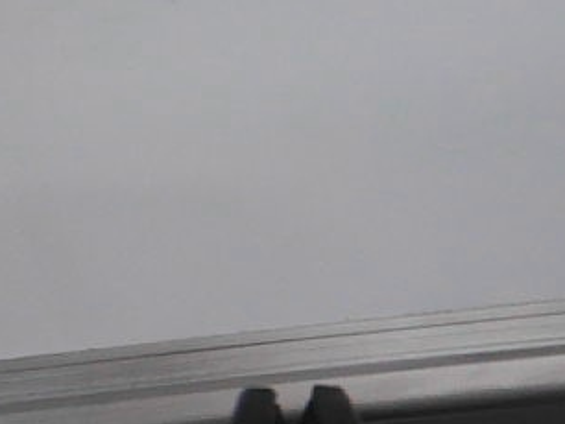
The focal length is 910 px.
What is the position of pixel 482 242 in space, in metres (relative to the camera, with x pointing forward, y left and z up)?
(0.198, -0.044, -0.007)

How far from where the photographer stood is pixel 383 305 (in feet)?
0.644

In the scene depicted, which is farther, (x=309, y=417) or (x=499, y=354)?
(x=499, y=354)

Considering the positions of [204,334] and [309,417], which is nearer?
[309,417]

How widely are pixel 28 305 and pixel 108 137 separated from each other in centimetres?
4.1

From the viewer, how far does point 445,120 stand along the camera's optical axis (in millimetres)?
201

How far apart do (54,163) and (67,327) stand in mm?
37

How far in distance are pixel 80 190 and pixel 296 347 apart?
5.9 centimetres

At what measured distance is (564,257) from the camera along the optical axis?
197mm

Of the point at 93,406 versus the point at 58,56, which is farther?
the point at 58,56

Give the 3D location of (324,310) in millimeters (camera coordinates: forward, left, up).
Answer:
(197, -9, -21)

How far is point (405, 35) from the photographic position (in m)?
0.204

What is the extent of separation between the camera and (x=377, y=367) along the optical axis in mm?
189

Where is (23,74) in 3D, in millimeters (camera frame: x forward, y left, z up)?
(207, 59, 31)

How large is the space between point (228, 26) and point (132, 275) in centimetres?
6.0

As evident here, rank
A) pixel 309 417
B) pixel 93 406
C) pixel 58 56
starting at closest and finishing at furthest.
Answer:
pixel 309 417, pixel 93 406, pixel 58 56

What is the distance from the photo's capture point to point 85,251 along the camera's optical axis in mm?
201

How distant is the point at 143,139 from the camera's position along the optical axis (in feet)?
0.669

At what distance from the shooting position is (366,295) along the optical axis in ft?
0.646

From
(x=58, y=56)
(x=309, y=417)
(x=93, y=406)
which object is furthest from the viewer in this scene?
(x=58, y=56)

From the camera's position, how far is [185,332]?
19.8cm

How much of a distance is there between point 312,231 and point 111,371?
2.06 inches

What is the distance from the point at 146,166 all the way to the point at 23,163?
0.028 meters
